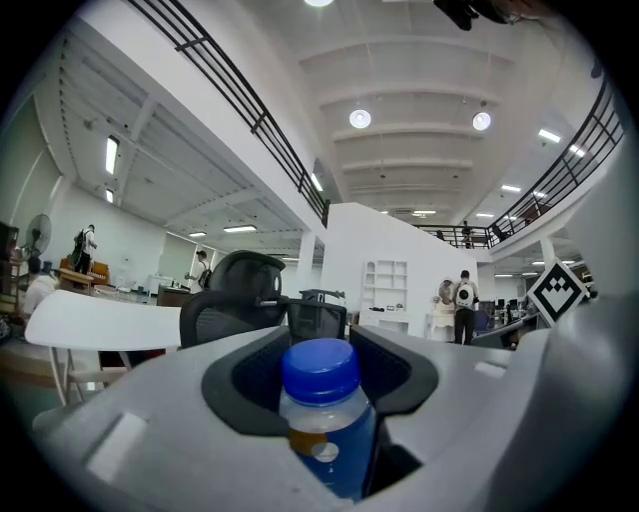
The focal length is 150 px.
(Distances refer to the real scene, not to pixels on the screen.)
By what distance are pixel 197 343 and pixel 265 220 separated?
3.709 m

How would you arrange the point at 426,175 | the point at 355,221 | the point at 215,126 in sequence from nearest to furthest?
the point at 215,126 → the point at 355,221 → the point at 426,175

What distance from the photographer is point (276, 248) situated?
228.28 inches

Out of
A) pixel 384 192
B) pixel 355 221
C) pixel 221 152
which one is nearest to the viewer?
pixel 221 152

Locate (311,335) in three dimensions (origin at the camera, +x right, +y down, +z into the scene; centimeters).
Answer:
(-5.9, 67.0, 112.0)

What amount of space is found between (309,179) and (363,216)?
70.54 inches

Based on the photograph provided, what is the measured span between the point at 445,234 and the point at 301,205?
599.9cm

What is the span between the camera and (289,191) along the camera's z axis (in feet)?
8.105

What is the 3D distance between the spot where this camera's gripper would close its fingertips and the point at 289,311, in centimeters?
117.0

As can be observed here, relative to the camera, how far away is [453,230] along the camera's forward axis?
4573 mm

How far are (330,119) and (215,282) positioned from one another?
572.4cm

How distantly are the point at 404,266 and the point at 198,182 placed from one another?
184.13 inches

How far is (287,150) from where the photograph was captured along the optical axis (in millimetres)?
2678

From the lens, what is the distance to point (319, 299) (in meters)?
2.515

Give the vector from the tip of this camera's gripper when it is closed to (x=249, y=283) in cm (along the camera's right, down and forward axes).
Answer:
(-24.8, 5.5, 38.0)

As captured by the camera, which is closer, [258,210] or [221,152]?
[221,152]

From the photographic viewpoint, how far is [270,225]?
13.043 feet

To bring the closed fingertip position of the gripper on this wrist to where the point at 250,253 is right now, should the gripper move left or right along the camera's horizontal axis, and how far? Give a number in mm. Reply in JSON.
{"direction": "left", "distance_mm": 234}

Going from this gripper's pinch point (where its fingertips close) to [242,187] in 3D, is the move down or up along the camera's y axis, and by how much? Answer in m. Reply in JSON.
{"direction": "up", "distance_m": 1.214}

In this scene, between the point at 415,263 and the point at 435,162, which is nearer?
the point at 415,263

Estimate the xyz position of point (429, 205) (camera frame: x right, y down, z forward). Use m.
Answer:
(6.159, -2.592, 7.018)

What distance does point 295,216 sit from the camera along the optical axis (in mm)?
2816

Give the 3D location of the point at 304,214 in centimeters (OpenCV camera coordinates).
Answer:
(-29.6, -78.2, 304.1)

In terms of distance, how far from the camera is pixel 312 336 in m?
1.117

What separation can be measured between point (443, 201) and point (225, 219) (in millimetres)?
9823

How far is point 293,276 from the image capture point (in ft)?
18.227

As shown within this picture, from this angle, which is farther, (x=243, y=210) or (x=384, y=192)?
(x=384, y=192)
